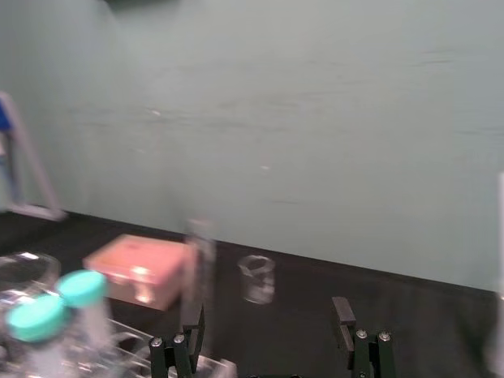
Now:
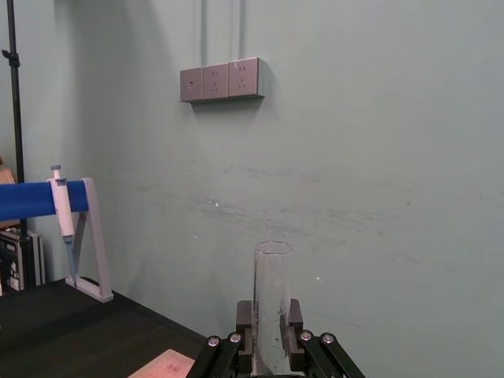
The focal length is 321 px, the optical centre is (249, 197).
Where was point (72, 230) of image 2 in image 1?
[2, 150]
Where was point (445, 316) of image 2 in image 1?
[376, 178]
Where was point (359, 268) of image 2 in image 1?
[300, 150]
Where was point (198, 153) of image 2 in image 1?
[126, 59]
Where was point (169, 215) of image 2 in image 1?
[109, 133]
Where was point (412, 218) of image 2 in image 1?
[344, 91]
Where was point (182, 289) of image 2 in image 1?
[138, 206]
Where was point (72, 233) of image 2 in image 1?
[3, 153]
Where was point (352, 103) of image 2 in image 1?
out of view
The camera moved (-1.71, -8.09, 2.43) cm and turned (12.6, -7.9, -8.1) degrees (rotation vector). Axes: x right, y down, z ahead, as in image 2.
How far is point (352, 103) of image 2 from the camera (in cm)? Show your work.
Match in image 1: out of view, so can't triangulate
Depth ~ 68.1 cm
